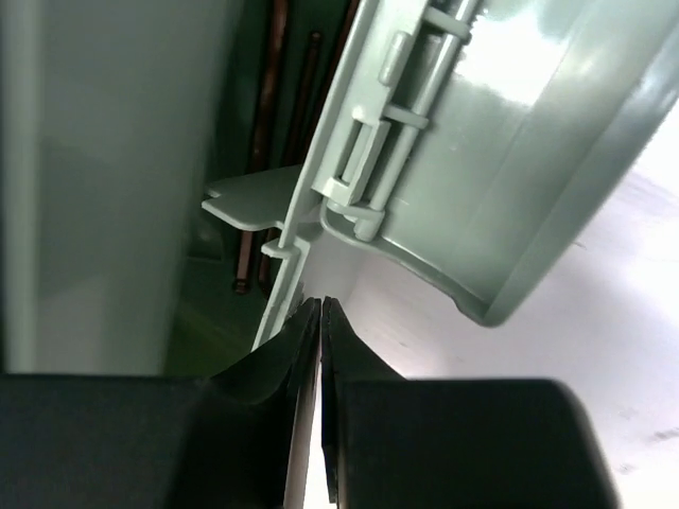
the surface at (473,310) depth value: 12.2 centimeters
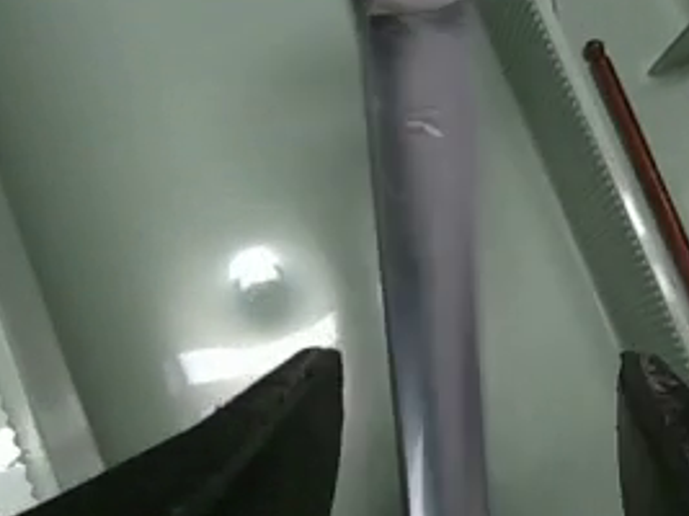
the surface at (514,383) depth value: 24.8 centimeters
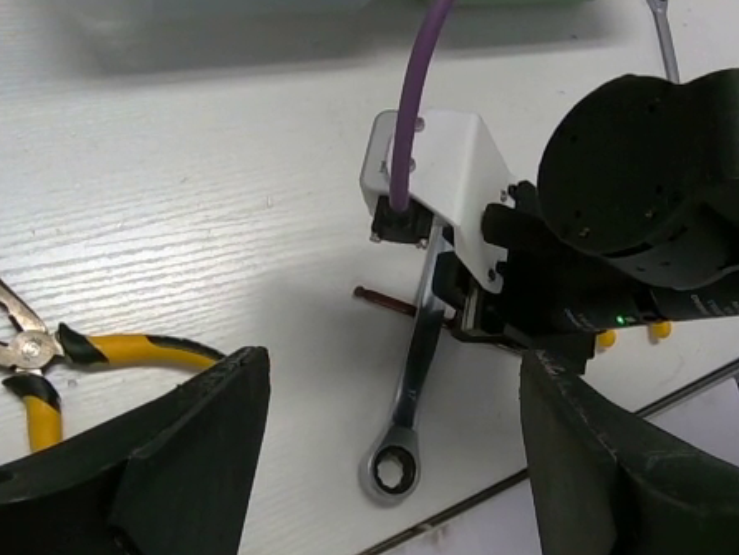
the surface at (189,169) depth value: 37.5 centimeters
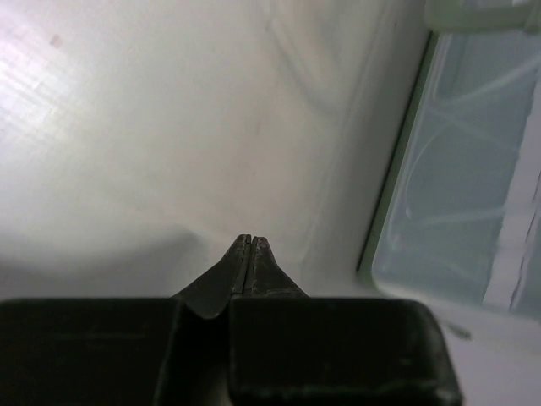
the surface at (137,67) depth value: 12.6 centimeters
